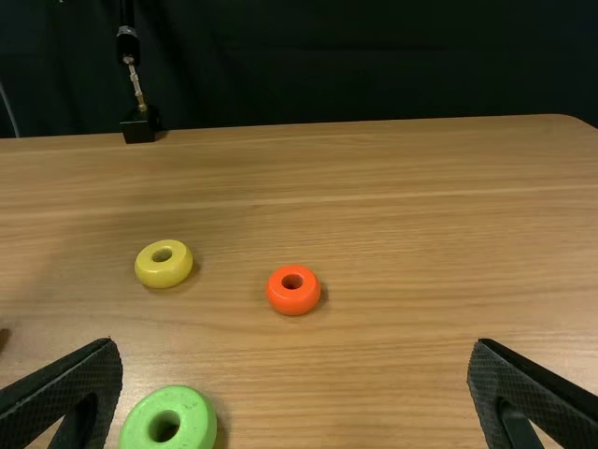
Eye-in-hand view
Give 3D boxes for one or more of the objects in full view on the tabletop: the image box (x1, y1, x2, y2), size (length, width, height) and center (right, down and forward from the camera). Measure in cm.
orange ring: [266, 265, 320, 315], [4.0, 3.6, 2.2], [-0.4, 5.5, 28.9] cm

